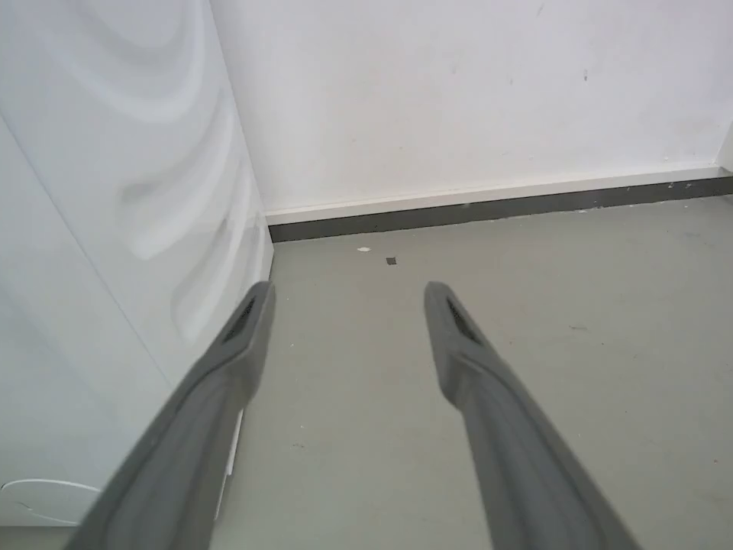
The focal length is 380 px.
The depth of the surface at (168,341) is 0.29 m.
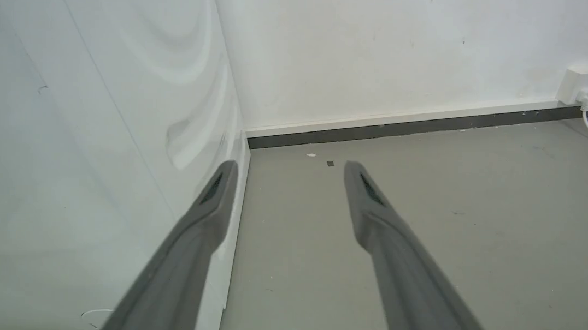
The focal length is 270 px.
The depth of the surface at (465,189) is 0.62 m.
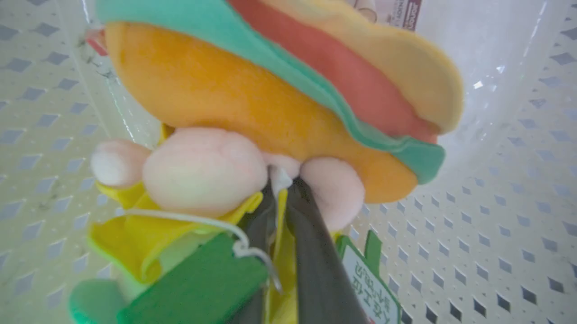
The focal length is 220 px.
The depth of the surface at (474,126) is 0.15 m.
